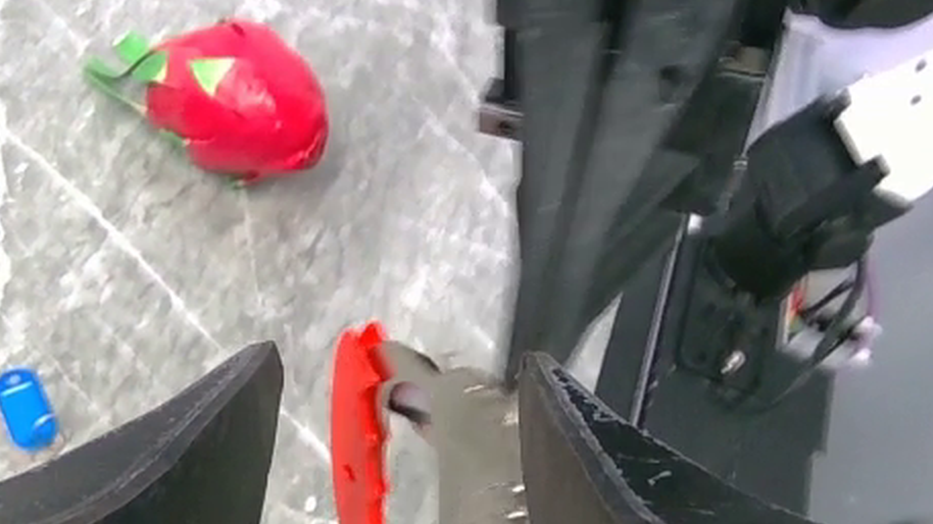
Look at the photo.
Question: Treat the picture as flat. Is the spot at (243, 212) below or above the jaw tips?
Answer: above

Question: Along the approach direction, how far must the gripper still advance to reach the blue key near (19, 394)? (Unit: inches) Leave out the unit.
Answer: 5.3

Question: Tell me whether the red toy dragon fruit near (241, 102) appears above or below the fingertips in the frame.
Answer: above

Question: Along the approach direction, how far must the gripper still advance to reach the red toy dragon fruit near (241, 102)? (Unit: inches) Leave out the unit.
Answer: 11.1

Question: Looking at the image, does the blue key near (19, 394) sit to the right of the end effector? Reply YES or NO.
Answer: NO

